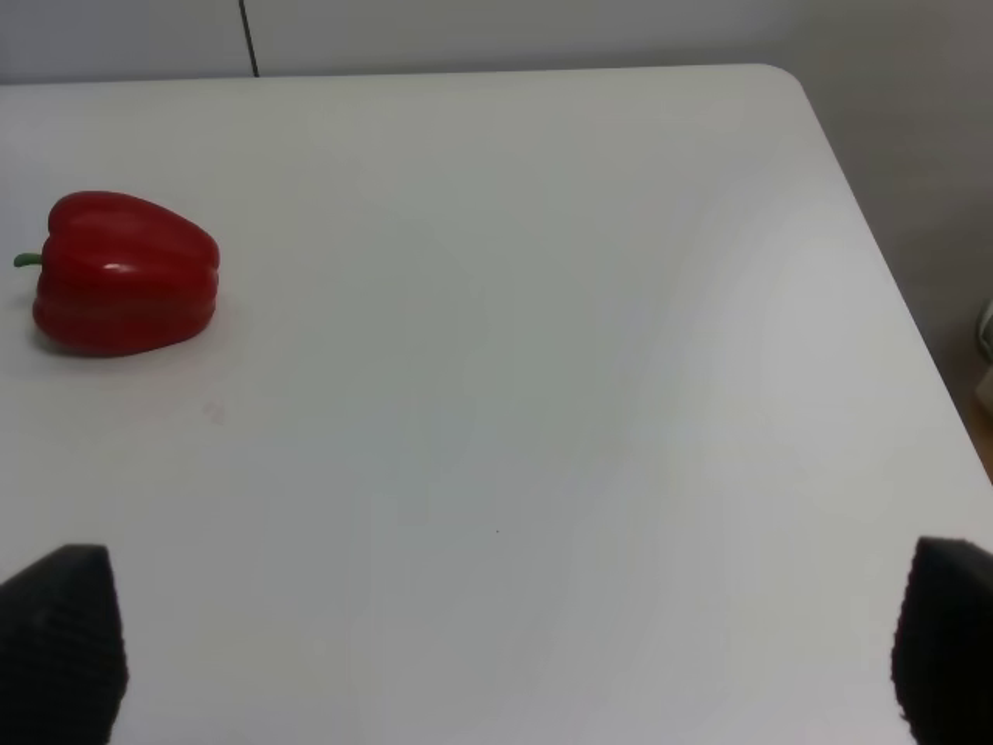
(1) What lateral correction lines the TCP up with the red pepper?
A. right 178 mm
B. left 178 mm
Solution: B
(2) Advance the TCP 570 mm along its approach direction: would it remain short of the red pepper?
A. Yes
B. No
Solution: B
